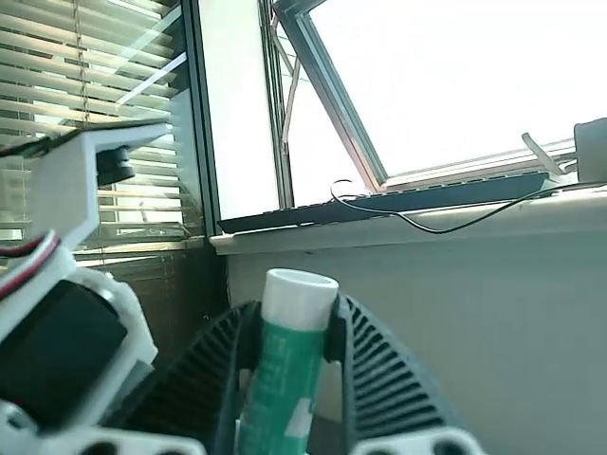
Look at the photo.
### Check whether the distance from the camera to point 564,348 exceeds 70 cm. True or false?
False.

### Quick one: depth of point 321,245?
53.0 cm.

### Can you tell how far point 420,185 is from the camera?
91.3 cm.

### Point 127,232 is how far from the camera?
65.3 cm.

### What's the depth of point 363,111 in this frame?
91.5 cm.

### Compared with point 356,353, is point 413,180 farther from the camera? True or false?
True.

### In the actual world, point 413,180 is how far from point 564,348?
58.7 cm.

